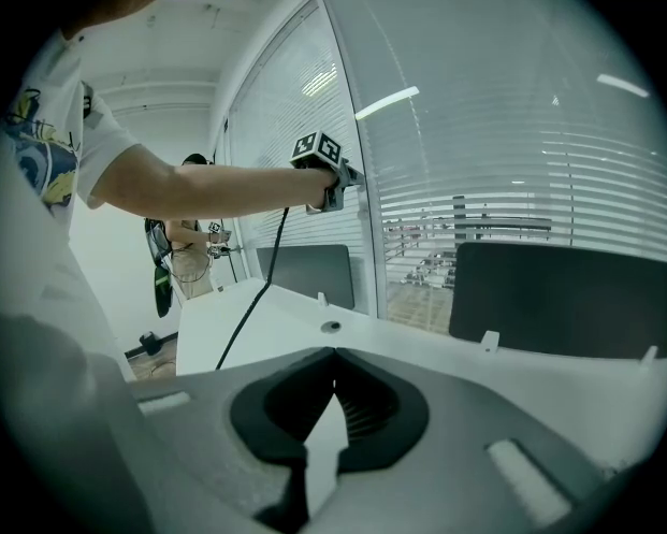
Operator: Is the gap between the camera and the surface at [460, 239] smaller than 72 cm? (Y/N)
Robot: Y
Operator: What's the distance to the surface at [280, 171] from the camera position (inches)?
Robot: Around 9.5 in.
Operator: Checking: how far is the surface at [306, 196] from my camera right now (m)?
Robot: Somewhere near 0.280 m.
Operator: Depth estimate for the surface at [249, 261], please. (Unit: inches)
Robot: Around 50.8 in.
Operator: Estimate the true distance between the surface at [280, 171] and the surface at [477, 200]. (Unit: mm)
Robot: The distance is about 396 mm.
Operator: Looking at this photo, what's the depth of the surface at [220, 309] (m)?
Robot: It's about 0.730 m away.
